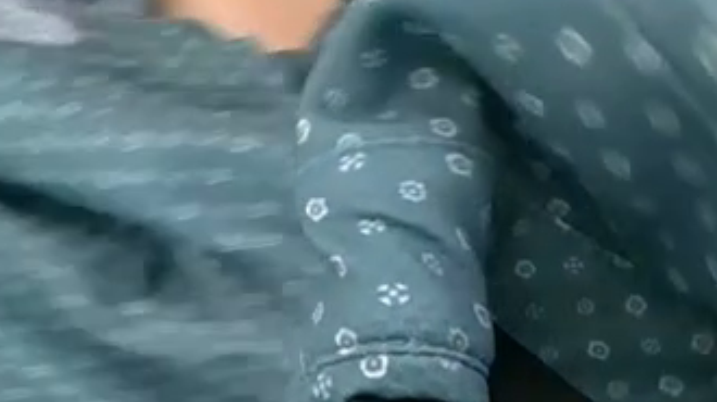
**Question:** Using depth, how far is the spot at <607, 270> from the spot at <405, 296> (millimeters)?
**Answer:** 51 mm

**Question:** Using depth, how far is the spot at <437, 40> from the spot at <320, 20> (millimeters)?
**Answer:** 198 mm

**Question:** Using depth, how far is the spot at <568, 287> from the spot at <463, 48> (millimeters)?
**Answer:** 46 mm

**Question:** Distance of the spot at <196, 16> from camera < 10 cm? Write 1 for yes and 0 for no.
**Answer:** 0

